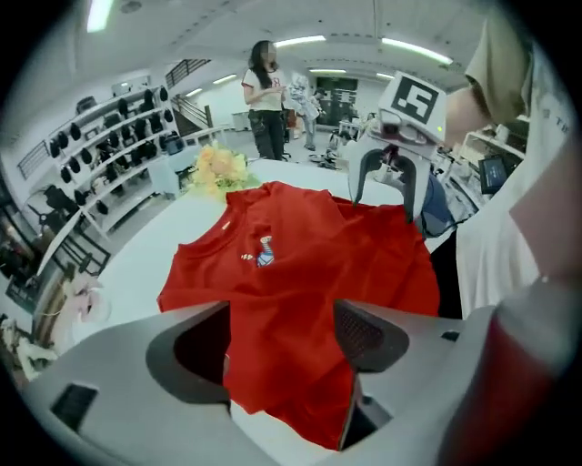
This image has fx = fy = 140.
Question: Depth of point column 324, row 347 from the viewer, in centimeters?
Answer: Point column 324, row 347 has a depth from the camera of 11.5 cm.

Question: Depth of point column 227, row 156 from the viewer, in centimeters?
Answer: Point column 227, row 156 has a depth from the camera of 31.7 cm.

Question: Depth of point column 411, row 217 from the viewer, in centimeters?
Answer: Point column 411, row 217 has a depth from the camera of 15.0 cm.

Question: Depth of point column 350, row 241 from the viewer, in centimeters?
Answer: Point column 350, row 241 has a depth from the camera of 20.9 cm.

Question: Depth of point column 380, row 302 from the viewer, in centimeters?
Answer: Point column 380, row 302 has a depth from the camera of 14.7 cm.

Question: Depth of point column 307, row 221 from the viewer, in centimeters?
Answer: Point column 307, row 221 has a depth from the camera of 24.4 cm.

